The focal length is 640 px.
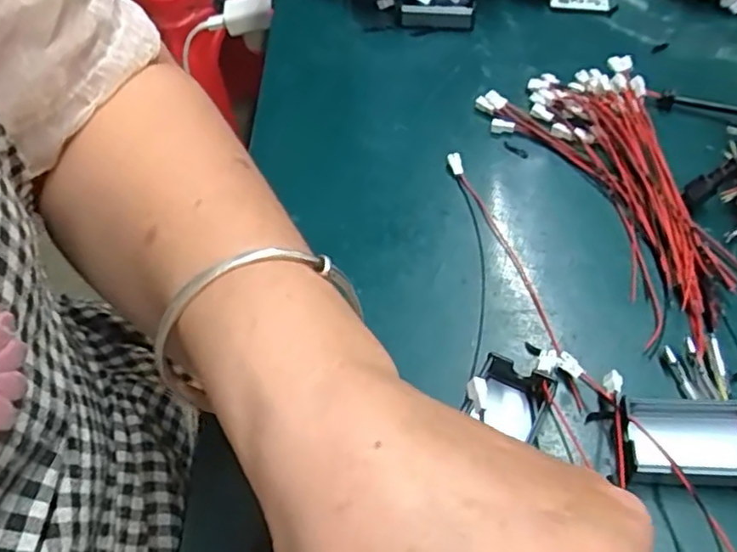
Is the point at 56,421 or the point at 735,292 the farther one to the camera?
the point at 735,292

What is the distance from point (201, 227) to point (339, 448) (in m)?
0.096

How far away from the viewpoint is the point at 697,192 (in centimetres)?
30.9

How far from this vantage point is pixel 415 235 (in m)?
0.317

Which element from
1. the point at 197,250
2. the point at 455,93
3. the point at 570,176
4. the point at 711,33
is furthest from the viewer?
the point at 711,33

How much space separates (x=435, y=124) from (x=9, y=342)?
0.872 feet

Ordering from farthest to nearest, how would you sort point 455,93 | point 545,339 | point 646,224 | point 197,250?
1. point 455,93
2. point 646,224
3. point 545,339
4. point 197,250

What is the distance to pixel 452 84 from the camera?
0.399m

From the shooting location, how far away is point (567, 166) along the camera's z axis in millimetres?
347

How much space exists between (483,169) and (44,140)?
0.692 ft

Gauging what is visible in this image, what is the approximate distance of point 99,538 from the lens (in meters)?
0.263

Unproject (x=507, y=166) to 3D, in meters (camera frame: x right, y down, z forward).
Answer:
(0.077, -0.060, 0.350)

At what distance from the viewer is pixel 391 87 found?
0.409 meters

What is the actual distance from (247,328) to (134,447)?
0.162 m

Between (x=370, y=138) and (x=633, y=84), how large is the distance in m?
0.158

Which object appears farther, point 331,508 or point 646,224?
point 646,224

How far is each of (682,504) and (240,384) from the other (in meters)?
0.166

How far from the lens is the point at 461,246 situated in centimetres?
31.2

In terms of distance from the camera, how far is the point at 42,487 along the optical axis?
0.669 ft

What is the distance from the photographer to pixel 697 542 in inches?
8.49

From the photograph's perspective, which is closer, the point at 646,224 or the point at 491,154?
the point at 646,224

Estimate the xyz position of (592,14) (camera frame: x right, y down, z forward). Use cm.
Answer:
(15.8, -18.5, 44.3)

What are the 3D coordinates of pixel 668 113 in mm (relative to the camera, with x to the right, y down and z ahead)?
(177, -96, 369)
